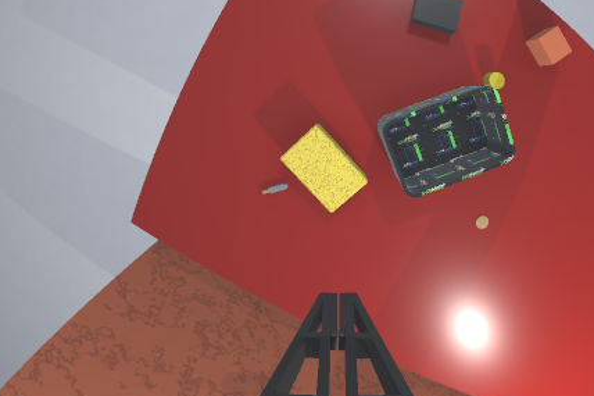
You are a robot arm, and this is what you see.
Quick check: the bin at (447, 139) or the sponge at (324, 168), which is closer to the claw? The sponge.
End effector frame, image vertical: up or down toward the block at (436, 11)? Up.
sideways and vertical correction to aim the gripper at the cap at (494, 79)? Right 0.205 metres, up 0.084 metres.
would 0.74 metres of forward travel leave the gripper short of the plug at (275, 188)
(Y/N) N.
How far am I from the coin at (482, 221), measured at the fingertips? 0.448 metres.
Is the plug at (275, 188) left or right of the robot hand? Left.
